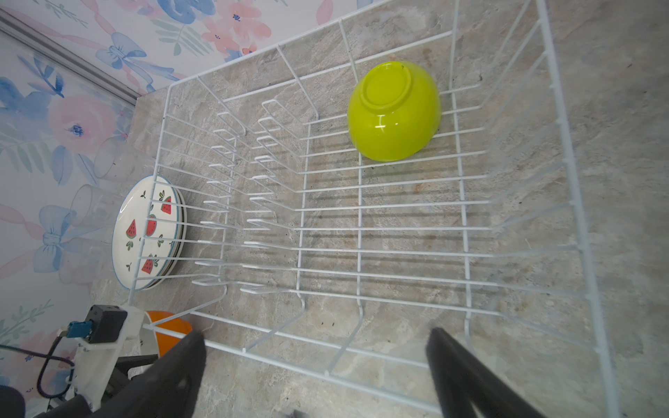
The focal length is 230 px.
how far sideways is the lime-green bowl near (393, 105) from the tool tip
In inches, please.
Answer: 3.2 right
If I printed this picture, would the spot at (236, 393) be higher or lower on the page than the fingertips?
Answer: lower
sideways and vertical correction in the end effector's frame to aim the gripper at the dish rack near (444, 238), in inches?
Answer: 5.9 right, 2.4 down
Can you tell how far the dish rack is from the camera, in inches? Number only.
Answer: 10.5
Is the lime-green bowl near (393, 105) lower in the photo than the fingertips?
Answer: no
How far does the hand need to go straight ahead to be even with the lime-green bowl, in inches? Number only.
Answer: 7.7
